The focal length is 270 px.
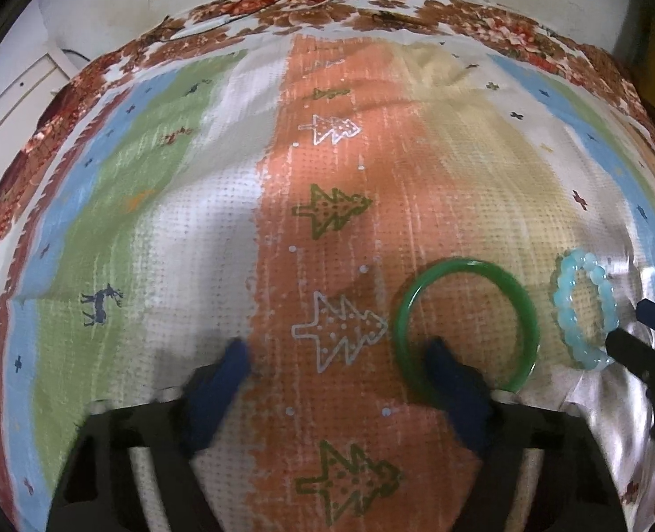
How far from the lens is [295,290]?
125 mm

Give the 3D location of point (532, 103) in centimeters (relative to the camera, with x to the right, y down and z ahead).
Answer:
(24.0, -19.6, 21.0)

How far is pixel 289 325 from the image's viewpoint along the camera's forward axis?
0.117m

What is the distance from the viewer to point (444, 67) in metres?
0.242

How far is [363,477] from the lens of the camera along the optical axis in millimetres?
83

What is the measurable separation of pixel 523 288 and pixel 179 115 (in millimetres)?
316

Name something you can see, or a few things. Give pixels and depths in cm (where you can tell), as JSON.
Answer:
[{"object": "striped cloth", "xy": [199, 246], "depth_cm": 13.7}, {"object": "light blue bead bracelet", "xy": [580, 308]}, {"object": "green bangle", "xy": [465, 326]}]

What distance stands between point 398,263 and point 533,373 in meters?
0.089

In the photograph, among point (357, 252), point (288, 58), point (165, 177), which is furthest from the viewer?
point (288, 58)

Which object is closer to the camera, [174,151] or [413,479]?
[413,479]

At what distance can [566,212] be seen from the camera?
132 mm

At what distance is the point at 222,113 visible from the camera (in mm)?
205

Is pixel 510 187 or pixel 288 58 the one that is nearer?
pixel 510 187

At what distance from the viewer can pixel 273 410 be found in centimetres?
9.9

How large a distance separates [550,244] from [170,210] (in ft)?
0.761

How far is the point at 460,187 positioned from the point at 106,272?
22.7 centimetres

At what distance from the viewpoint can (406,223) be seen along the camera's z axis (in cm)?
13.7

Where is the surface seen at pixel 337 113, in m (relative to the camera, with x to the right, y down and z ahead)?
(0.007, -0.118, 0.188)
